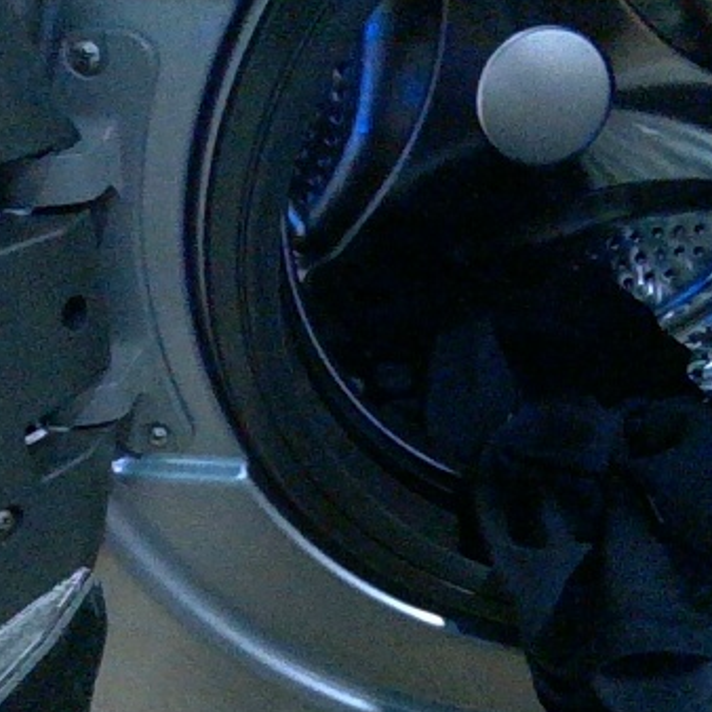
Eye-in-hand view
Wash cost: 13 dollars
1. Relative to my gripper, is the point at x=637, y=561 on the left or the right?
right
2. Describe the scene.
A front-loading washing machine is seen up close with its door open. Dark fabric hangs over the lower rim of the opening, and part of the perforated metal drum is visible inside. A round, light grey disc shows near the top.
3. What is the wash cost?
13 dollars
4. Estimate depth: the point at x=637, y=561.
0.384 meters
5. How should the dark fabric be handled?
Grip a thick fold firmly and pull it slowly so it doesn't snag on the rim.
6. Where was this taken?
It was taken right in front of an open front-loading washing machine.
